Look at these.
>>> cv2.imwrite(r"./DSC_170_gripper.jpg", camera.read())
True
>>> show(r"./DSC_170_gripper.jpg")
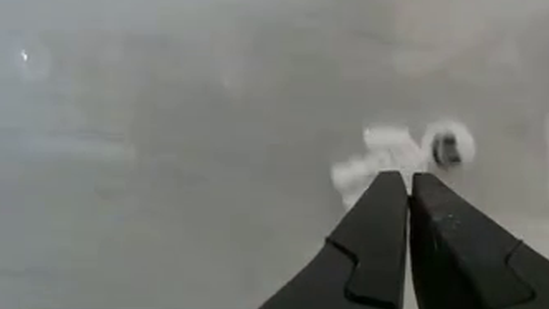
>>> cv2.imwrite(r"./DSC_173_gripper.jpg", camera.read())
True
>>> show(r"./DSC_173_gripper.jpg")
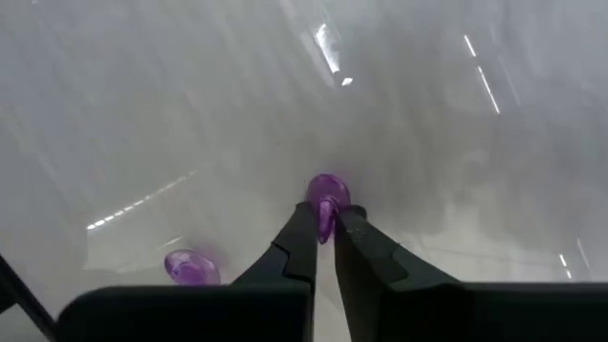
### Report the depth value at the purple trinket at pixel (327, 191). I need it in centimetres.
11.0 centimeters

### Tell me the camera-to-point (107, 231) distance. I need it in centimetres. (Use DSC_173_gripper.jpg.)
14.4 centimeters

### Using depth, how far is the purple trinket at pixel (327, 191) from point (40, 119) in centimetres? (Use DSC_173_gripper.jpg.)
12.5 centimeters

